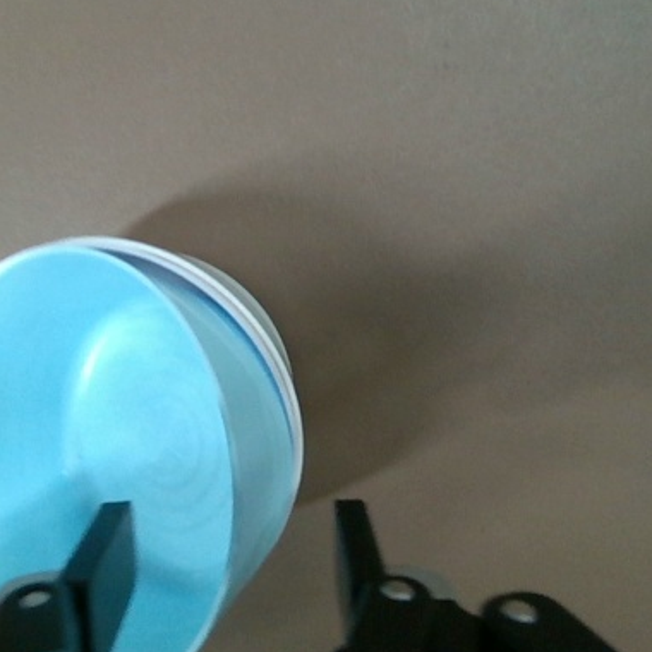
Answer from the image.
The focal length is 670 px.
The along-axis distance from the fingertips to the blue bowl near (93, 445) works out to 7 centimeters.
